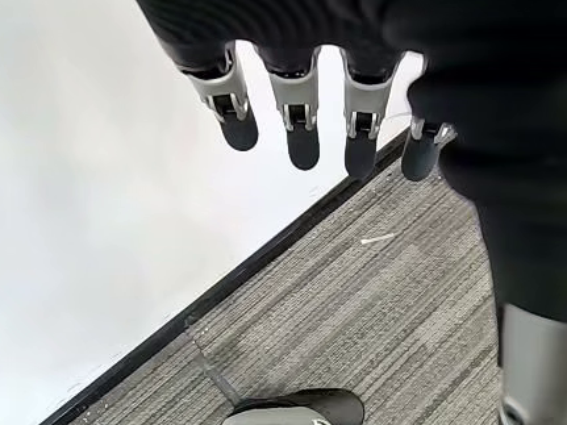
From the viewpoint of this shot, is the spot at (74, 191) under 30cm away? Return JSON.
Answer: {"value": false}
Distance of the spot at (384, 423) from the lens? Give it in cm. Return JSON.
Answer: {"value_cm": 53.6}
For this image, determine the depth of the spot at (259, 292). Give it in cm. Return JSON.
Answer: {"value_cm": 60.5}
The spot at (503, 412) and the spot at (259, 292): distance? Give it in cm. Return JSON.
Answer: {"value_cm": 54.8}
